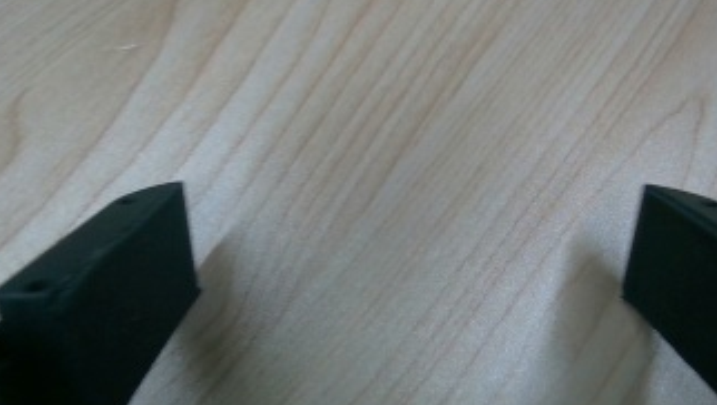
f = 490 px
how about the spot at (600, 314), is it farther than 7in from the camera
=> No.
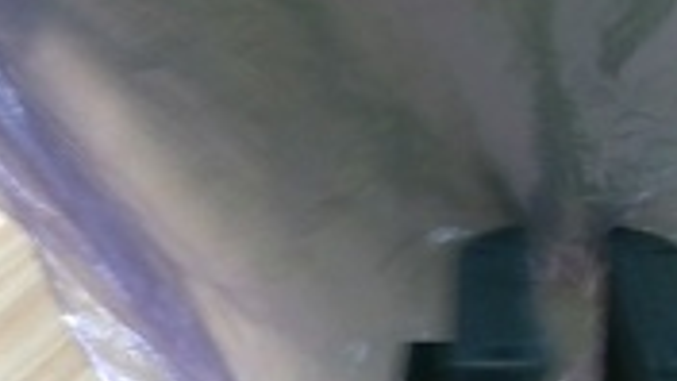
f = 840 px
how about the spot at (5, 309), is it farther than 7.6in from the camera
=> Yes.
